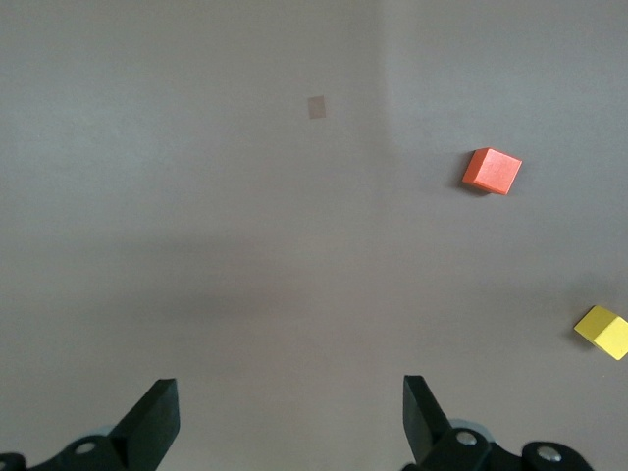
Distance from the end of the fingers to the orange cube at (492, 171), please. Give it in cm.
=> 44.0 cm
